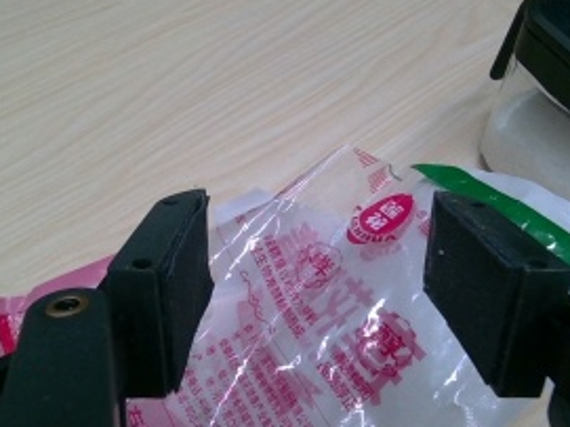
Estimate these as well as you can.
(1) How much farther from the camera is the spot at pixel (293, 158) than the bag near (329, 322)? (Unit: millimetres)
Solution: 113
(2) Determine whether the small white box near (568, 158) is located at a distance greater than 90 mm from the camera. True or false?
Solution: True.
(3) distance the small white box near (568, 158) and the bag near (329, 322)
(Unit: millimetres)
Solution: 131
(4) distance camera the spot at pixel (196, 352)
(Unit: millimetres)
Solution: 159
(5) How far does the camera sit from the spot at pixel (219, 112)? (Unit: millimetres)
Solution: 300
(6) Which sits further from the lens, the spot at pixel (87, 419) or the spot at pixel (409, 200)?
Solution: spot at pixel (409, 200)
